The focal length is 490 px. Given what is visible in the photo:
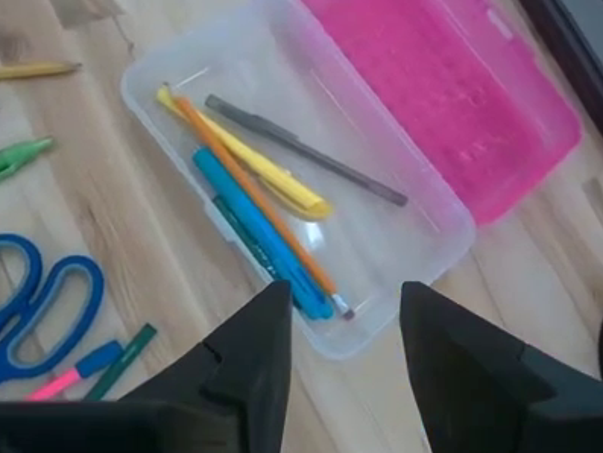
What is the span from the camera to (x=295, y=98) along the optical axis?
34.7cm

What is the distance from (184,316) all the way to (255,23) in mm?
210

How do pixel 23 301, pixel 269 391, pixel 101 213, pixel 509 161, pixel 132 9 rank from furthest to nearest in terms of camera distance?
pixel 509 161, pixel 132 9, pixel 101 213, pixel 23 301, pixel 269 391

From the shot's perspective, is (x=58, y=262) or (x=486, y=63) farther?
(x=486, y=63)

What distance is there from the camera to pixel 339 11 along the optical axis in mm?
371

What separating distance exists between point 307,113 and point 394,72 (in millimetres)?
80

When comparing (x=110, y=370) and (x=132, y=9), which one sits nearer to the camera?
(x=110, y=370)

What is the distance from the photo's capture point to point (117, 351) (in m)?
0.282

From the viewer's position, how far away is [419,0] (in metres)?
0.390

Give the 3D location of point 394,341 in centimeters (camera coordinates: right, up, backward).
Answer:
(6.1, -7.6, -32.9)

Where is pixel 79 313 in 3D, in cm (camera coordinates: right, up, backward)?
(-12.7, -5.0, -28.3)

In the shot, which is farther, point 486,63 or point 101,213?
point 486,63

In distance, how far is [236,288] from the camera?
31.1cm

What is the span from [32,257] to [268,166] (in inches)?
5.81

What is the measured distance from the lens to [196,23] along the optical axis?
0.345 metres

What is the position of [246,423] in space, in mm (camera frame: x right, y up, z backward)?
(-7, -24, -61)

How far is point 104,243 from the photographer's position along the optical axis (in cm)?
29.7

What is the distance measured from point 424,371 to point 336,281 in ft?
0.763

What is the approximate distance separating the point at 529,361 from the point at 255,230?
24.7 cm

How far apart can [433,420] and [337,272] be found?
9.35 inches

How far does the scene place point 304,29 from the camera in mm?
329

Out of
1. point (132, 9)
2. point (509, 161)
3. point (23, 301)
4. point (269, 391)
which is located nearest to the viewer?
point (269, 391)

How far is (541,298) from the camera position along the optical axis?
1.198 feet
